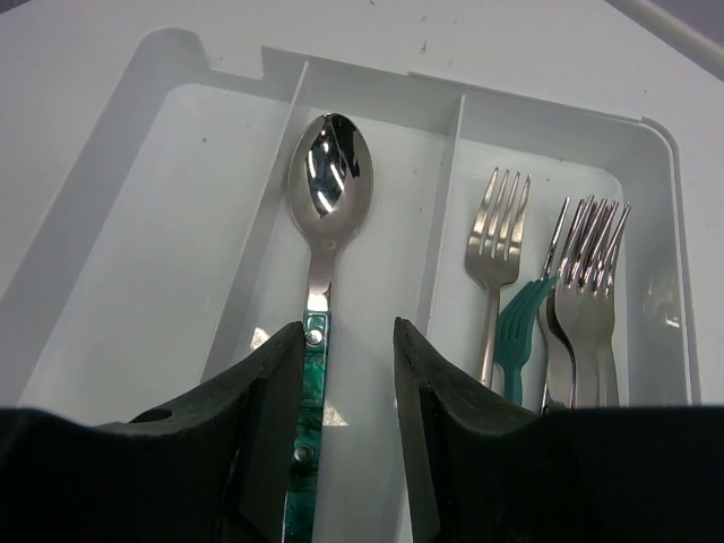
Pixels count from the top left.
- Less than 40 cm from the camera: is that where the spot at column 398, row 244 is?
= Yes.
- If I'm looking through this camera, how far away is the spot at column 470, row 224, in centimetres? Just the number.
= 22.5
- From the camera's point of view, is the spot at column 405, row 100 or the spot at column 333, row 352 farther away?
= spot at column 405, row 100
